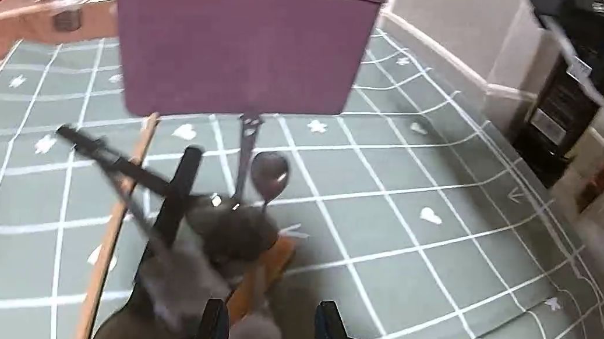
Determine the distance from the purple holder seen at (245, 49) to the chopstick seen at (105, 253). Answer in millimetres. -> 155 mm
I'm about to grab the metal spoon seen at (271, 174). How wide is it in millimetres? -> 22 mm
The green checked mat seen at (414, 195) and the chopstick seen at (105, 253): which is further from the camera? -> the green checked mat
